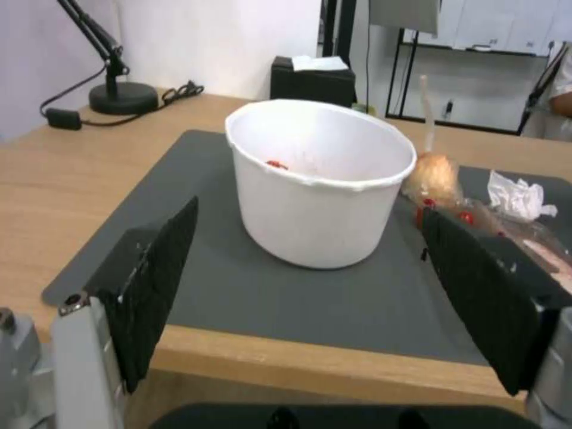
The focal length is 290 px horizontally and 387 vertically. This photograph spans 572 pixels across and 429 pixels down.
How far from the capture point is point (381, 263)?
13.78 inches

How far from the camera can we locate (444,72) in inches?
110.92

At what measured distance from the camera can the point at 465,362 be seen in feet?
0.845

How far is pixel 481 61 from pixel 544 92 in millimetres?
1145

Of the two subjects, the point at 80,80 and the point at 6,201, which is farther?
the point at 80,80

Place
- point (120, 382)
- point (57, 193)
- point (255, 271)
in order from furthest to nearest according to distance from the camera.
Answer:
1. point (57, 193)
2. point (255, 271)
3. point (120, 382)

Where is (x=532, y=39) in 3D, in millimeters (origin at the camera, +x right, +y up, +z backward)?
(2172, 1160, -2543)

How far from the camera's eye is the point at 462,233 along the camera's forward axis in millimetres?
96

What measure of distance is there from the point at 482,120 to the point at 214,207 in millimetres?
3398

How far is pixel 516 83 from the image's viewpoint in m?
2.809

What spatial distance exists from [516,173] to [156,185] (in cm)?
69.8

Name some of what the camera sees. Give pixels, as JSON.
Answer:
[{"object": "bowl", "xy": [322, 179]}]

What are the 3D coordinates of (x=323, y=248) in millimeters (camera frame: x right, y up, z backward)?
(40, -27, -311)

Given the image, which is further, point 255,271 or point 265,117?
point 265,117

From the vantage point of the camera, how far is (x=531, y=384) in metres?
0.076

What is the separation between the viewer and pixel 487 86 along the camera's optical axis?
2.835 m

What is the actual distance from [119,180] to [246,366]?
0.324 metres

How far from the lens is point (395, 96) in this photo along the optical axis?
111.26 inches
